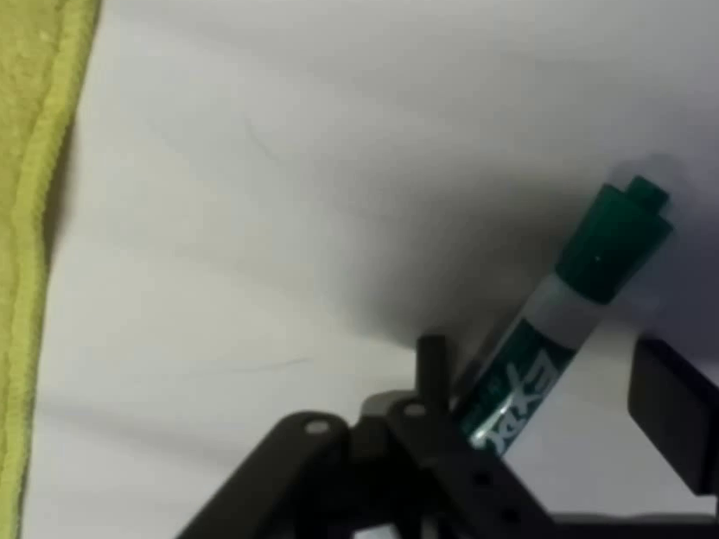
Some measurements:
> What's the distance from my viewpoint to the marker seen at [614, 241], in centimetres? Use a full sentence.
The picture puts the marker seen at [614, 241] at a depth of 13.8 cm.
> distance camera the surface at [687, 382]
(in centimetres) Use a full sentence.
From the look of it, the surface at [687, 382] is 13.1 cm from the camera.
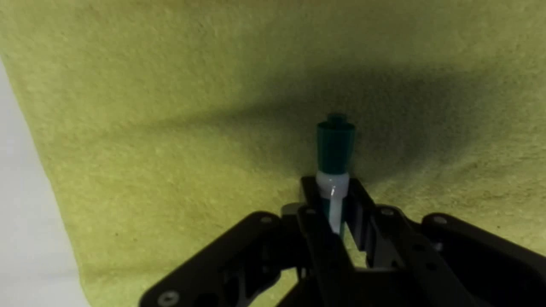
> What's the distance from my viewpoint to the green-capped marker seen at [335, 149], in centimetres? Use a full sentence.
The picture puts the green-capped marker seen at [335, 149] at a depth of 15.3 cm.
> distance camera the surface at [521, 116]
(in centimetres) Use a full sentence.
From the look of it, the surface at [521, 116] is 16.1 cm from the camera.
